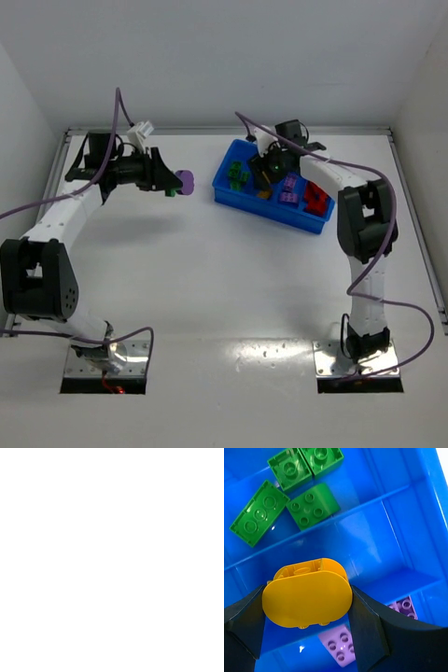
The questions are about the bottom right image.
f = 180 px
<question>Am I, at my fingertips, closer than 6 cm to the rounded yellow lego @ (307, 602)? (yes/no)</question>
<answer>Yes.</answer>
